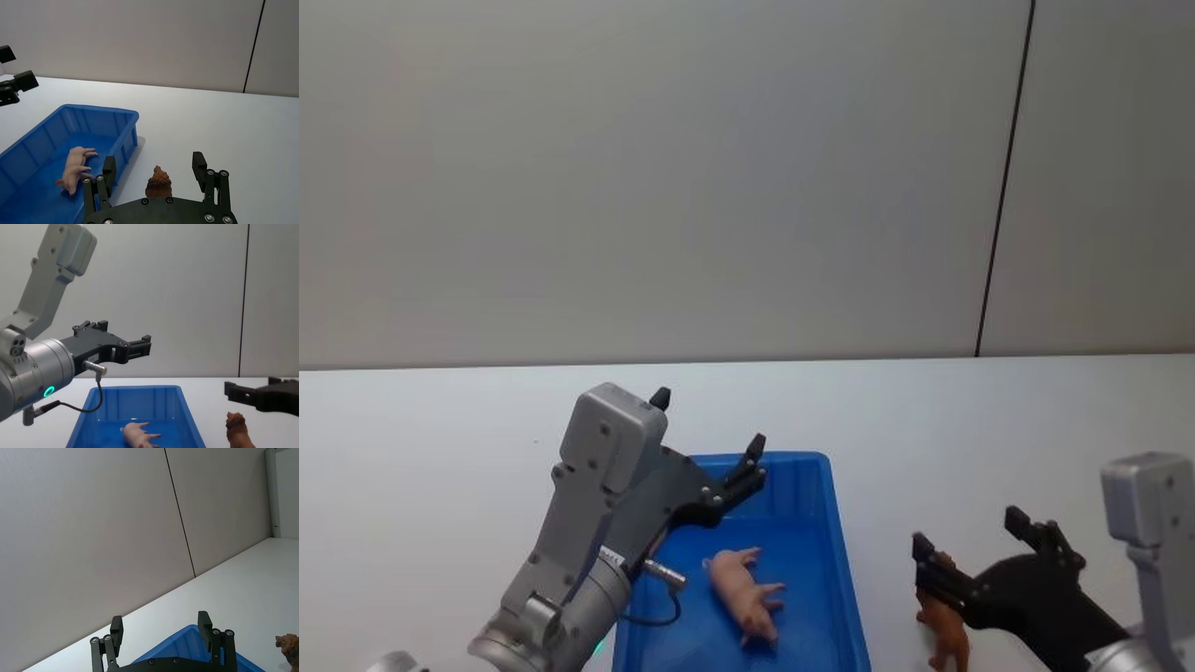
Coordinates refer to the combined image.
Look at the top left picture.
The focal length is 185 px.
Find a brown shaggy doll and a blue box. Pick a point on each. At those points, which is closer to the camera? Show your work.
Brown shaggy doll: pixel (159, 183), depth ≈ 22.5 cm
Blue box: pixel (100, 123), depth ≈ 38.7 cm
Comparison: 22.5 < 38.7
Closer to the camera: brown shaggy doll
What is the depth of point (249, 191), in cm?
27.7
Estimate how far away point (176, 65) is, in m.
0.54
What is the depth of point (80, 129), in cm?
41.7
